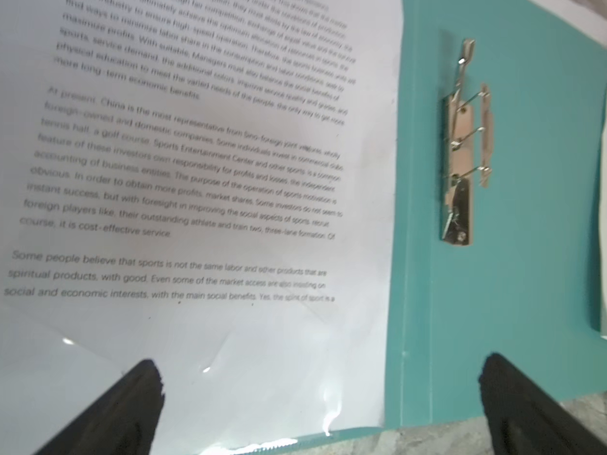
Would pushing the metal spine clip at (460, 166) toward the gripper mean moving it leftward in the camera's view? Answer: yes
On which side should I place a label so it sits over the teal folder at (505, 294), left or right? Answer: right
If the image is split into two equal columns numbered 0 and 1 from the left, which holds the metal spine clip at (460, 166), column 0 or column 1? Answer: column 1
